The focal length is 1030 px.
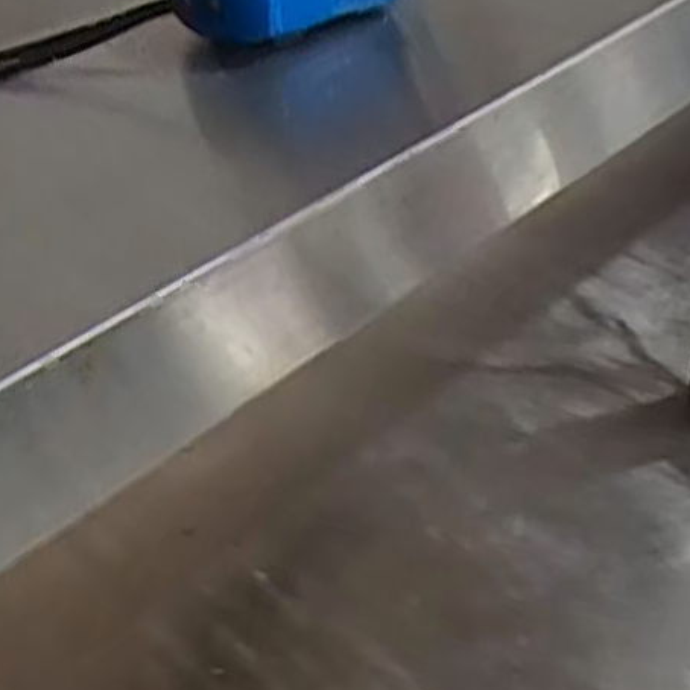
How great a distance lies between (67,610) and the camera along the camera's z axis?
51.5cm

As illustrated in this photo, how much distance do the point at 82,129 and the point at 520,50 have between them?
0.593 m

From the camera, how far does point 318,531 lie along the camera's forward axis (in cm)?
54.6

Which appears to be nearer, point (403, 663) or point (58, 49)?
point (58, 49)

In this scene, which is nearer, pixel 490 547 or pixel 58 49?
pixel 58 49

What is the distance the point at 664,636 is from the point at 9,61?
0.388m

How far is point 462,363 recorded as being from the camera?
659mm

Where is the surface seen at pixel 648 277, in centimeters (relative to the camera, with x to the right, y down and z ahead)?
(20.6, -4.6, 70.0)

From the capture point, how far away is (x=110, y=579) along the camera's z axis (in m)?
0.534

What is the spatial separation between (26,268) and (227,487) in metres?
0.223

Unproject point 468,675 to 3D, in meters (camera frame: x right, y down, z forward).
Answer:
(0.058, 0.156, 0.487)

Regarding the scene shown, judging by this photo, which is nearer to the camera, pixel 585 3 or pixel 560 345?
pixel 560 345

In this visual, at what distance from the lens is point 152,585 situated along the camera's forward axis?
0.534 m

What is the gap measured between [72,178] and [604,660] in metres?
0.326

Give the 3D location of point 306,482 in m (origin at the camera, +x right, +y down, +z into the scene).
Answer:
(-0.022, 0.077, 0.574)

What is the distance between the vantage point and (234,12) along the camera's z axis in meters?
0.318

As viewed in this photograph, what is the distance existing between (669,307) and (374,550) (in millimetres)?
274

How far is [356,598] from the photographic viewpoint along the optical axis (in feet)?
1.702

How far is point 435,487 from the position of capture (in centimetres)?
57.0

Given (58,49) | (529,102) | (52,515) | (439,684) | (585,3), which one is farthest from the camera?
(529,102)

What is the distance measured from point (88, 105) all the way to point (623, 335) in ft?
1.374

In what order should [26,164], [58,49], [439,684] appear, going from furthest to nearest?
[439,684] → [26,164] → [58,49]

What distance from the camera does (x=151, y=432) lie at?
54.7cm
